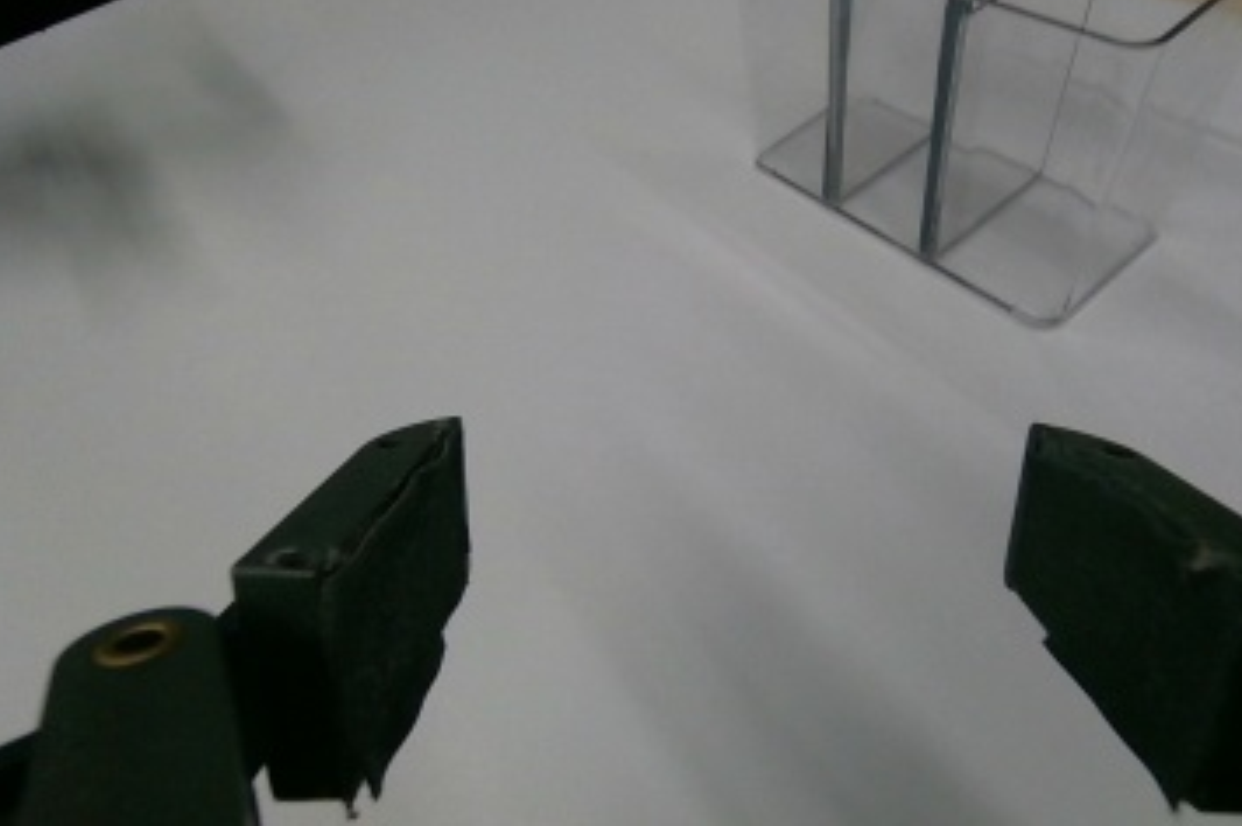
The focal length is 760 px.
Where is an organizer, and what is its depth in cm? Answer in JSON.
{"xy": [981, 120], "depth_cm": 19.3}
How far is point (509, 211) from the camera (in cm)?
29.9
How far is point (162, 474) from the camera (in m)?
0.250
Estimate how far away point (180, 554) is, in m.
0.229
